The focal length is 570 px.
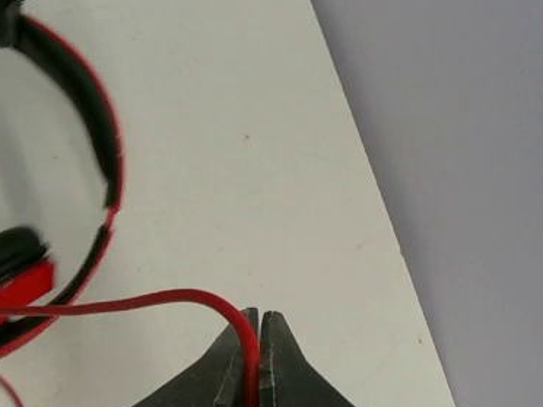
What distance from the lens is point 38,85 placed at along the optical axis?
47.6 centimetres

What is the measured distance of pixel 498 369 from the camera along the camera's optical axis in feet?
2.00

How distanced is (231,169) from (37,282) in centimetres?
27.7

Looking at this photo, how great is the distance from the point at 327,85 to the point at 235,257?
0.27 m

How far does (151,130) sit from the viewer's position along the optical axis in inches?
20.70

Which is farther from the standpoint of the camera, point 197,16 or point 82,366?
point 197,16

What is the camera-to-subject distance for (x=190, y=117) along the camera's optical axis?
0.56 metres

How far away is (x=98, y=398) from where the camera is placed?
41.9 centimetres

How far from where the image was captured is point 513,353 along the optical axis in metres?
0.59

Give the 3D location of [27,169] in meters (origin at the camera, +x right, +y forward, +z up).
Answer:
(-0.188, 0.447, 0.025)

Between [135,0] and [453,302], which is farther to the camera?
[453,302]

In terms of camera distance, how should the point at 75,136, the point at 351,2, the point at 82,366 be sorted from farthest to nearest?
the point at 351,2 → the point at 75,136 → the point at 82,366

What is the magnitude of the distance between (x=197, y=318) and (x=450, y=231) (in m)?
0.30

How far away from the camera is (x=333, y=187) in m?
0.64

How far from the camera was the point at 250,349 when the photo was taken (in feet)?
0.36

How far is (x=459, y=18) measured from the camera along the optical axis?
1.917 feet

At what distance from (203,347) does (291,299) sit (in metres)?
0.11

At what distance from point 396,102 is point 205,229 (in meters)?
0.28

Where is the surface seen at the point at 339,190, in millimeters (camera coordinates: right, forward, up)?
(76, 646, 14)

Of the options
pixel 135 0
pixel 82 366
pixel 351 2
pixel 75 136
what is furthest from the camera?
pixel 351 2

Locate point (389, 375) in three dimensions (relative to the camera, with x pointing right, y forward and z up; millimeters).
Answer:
(128, 603, -187)

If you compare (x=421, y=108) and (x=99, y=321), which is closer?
(x=99, y=321)

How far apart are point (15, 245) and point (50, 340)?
13.2 cm
